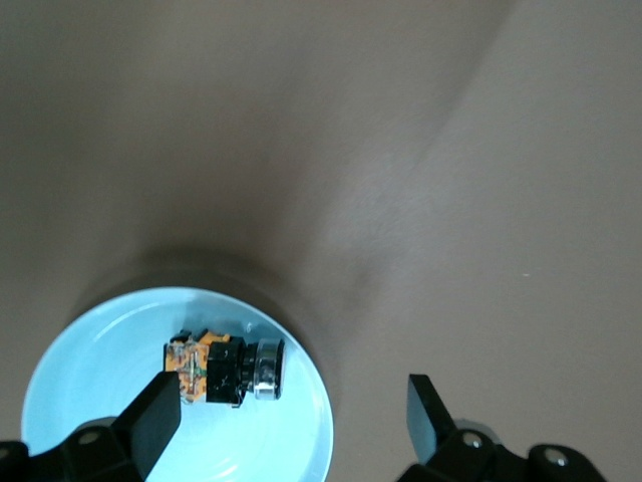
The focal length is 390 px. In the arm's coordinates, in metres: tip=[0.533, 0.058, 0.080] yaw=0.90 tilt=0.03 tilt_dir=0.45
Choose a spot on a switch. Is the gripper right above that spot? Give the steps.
Switch: at (220, 370)
Spot straight below the gripper: (301, 320)
Offset right in the picture ~ -0.045 m
Offset up in the picture ~ -0.017 m
Picture right, in the arm's axes = (cos(yaw), sin(yaw)) = (cos(0.90), sin(0.90)) = (0.622, 0.783)
Picture up, in the arm's axes = (-sin(yaw), cos(yaw)) = (-0.783, 0.622)
Move = offset right * picture right + offset up * picture up = -0.045 * (0.622, 0.783) + (-0.017) * (-0.783, 0.622) = (-0.015, -0.046) m
New position = tip + move = (0.533, 0.058) + (-0.015, -0.046) = (0.518, 0.012) m
Distance to move = sqrt((-0.015)**2 + (-0.046)**2) = 0.048 m
Lined up (within 0.02 m)? 0.048 >= 0.02, so no
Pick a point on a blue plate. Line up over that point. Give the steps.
Blue plate: at (90, 401)
Spot straight below the gripper: (301, 320)
Offset right in the picture ~ -0.135 m
Offset up in the picture ~ -0.049 m
Picture right, in the arm's axes = (cos(yaw), sin(yaw)) = (cos(0.90), sin(0.90)) = (0.622, 0.783)
Picture up, in the arm's axes = (-sin(yaw), cos(yaw)) = (-0.783, 0.622)
Move = offset right * picture right + offset up * picture up = -0.135 * (0.622, 0.783) + (-0.049) * (-0.783, 0.622) = (-0.046, -0.136) m
New position = tip + move = (0.533, 0.058) + (-0.046, -0.136) = (0.487, -0.078) m
Distance to move = sqrt((-0.046)**2 + (-0.136)**2) = 0.144 m
Lined up before the move (within 0.02 m)? 0.144 >= 0.02, so no
